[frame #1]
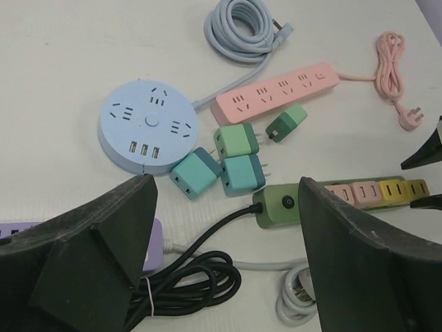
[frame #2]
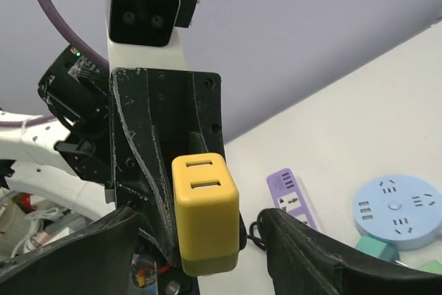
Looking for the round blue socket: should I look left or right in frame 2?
right
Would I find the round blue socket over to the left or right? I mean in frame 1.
left
